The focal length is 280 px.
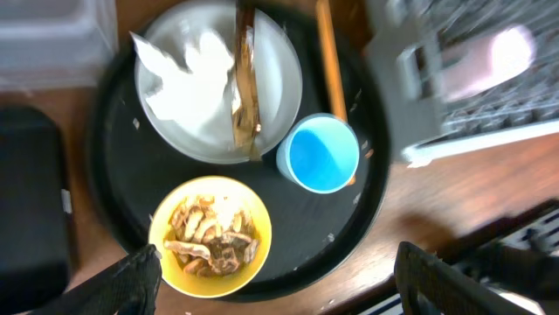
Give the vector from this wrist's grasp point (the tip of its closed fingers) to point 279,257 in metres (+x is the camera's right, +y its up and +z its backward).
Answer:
(0.001, -0.089, -0.255)

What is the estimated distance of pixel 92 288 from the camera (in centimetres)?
6.5

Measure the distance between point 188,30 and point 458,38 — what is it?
394 mm

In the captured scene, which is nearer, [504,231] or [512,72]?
[512,72]

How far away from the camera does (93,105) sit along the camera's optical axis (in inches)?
11.54

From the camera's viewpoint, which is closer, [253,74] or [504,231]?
[253,74]

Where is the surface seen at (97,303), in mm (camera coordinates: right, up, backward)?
(-42, -33, -64)

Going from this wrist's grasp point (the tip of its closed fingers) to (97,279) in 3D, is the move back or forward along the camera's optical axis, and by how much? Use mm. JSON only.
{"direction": "back", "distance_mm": 27}

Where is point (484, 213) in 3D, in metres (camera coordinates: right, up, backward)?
(0.324, -0.088, -0.445)

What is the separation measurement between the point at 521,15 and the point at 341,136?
361mm

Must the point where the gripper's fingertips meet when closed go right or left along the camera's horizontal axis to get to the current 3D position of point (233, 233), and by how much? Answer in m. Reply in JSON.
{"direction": "left", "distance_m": 0.051}

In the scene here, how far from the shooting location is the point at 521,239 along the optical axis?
1.391ft

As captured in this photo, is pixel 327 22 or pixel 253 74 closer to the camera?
pixel 253 74

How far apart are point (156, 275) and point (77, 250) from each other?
0.273 metres

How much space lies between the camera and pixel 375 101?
0.386 meters

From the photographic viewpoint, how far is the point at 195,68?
29.1 centimetres

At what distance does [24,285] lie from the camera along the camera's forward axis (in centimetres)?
27.7

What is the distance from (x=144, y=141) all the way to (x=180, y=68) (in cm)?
9.1

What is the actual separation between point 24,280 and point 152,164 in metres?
0.162

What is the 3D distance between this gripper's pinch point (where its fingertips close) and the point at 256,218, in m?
0.232

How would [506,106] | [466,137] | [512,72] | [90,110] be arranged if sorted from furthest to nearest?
[506,106]
[466,137]
[512,72]
[90,110]

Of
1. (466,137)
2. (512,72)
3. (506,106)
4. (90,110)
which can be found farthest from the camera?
(506,106)

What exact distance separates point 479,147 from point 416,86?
6.41 inches

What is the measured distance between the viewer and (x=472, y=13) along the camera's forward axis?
0.431 metres

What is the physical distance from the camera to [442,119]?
1.018ft

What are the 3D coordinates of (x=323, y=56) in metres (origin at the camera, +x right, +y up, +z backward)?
(0.056, 0.131, -0.365)

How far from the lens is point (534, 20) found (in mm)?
415
